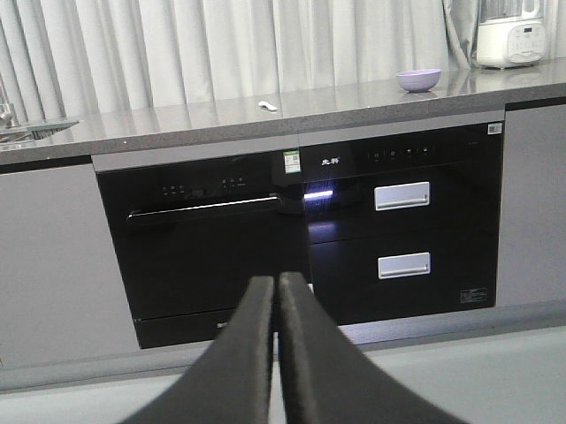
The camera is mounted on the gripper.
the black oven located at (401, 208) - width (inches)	22.7
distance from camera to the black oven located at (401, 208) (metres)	1.300
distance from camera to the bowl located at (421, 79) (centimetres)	136.7
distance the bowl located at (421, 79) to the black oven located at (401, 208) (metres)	0.408
